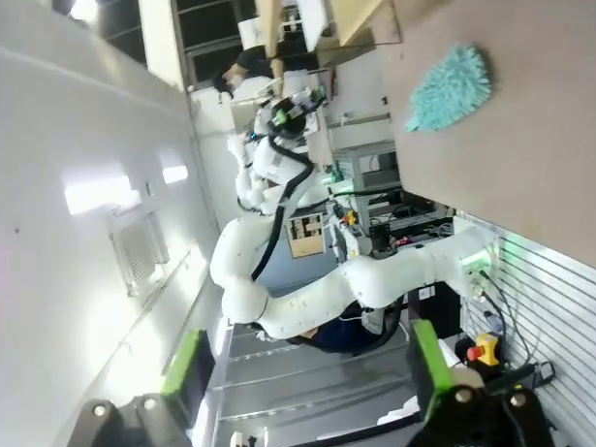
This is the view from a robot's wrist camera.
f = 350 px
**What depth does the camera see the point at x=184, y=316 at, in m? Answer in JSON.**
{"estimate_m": 3.526}

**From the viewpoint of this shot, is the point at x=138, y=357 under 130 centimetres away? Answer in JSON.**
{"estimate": false}

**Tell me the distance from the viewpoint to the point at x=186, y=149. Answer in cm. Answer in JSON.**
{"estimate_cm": 505.4}

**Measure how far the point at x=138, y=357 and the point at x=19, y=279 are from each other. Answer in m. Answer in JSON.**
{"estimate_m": 1.229}

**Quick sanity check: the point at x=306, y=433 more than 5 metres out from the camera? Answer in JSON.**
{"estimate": false}

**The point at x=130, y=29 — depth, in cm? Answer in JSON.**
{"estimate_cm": 445.1}

